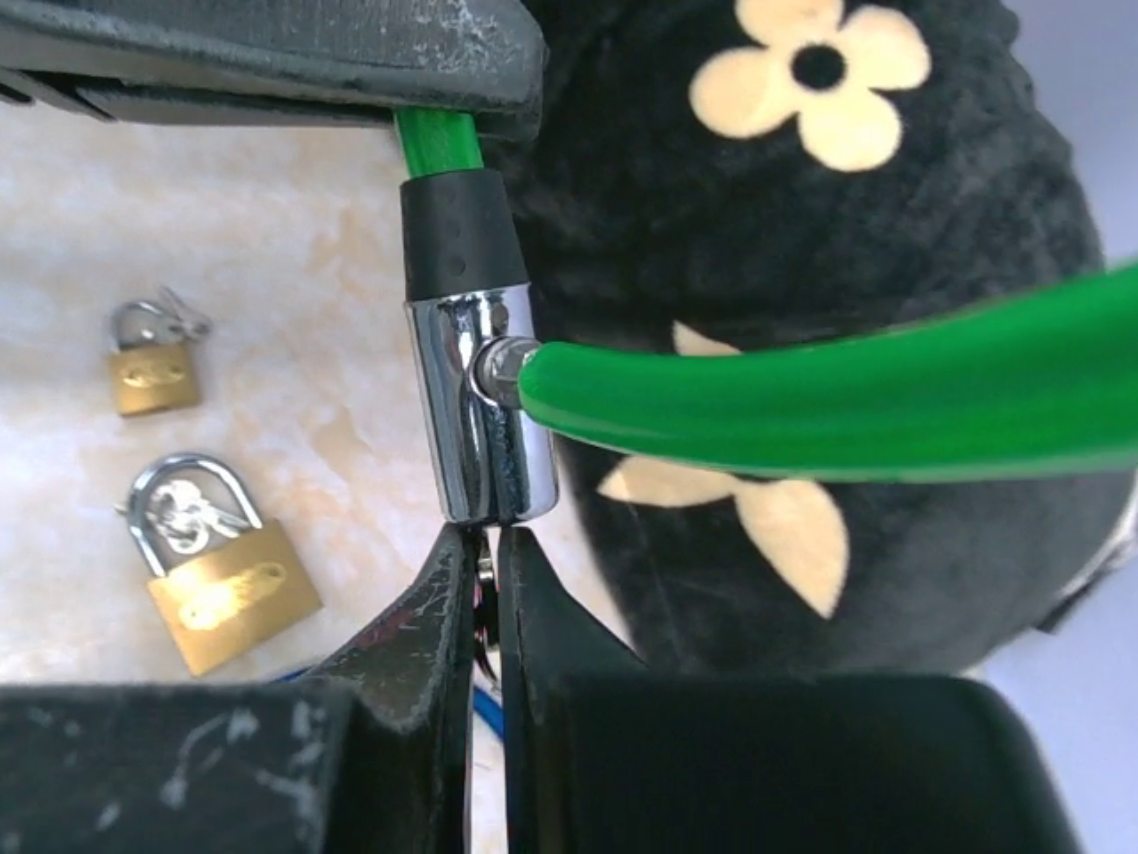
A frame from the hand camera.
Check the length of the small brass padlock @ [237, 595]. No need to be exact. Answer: Roughly 10 centimetres
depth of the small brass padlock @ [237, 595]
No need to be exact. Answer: Roughly 36 centimetres
